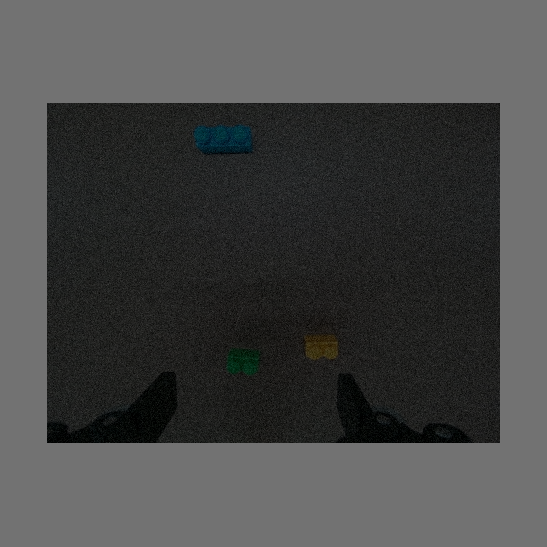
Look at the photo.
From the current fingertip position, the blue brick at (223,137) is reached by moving 7.7 cm to the left, 26.7 cm up and 31.4 cm forward.
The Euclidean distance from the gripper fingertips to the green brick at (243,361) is 38.8 cm.
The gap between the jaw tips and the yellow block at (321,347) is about 38.5 cm.
